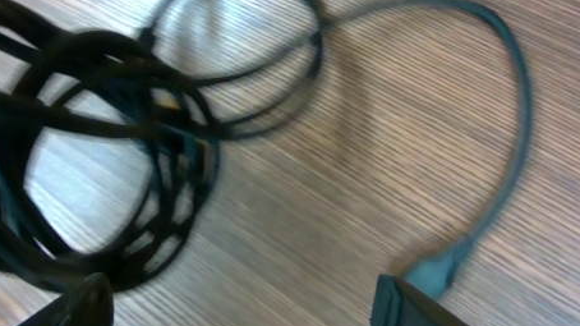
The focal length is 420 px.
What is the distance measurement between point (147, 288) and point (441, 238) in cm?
18.8

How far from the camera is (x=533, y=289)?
22.6cm

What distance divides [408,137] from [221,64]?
11.7 centimetres

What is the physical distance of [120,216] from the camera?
0.275m

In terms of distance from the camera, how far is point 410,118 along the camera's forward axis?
9.07 inches

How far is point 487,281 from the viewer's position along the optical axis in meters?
0.230

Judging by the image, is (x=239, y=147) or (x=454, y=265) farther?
(x=239, y=147)

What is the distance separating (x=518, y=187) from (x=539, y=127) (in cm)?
3.2

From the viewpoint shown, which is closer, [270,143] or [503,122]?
[503,122]

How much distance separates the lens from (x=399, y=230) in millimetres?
237

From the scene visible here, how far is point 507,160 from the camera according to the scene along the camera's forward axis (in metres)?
0.223

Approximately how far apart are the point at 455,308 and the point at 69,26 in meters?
0.300

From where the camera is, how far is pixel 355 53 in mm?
233

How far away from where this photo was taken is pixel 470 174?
22.7cm

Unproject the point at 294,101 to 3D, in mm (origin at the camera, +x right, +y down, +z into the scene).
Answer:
(2, -36, 243)

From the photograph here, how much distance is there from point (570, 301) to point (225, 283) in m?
0.184

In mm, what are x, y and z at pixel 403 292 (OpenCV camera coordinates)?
(23, 26, 88)

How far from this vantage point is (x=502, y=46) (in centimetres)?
21.8

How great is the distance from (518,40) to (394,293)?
17.9 centimetres

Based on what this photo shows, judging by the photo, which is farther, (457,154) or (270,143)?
(270,143)

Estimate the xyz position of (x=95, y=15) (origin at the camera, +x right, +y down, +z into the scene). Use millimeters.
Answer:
(-134, -101, 267)
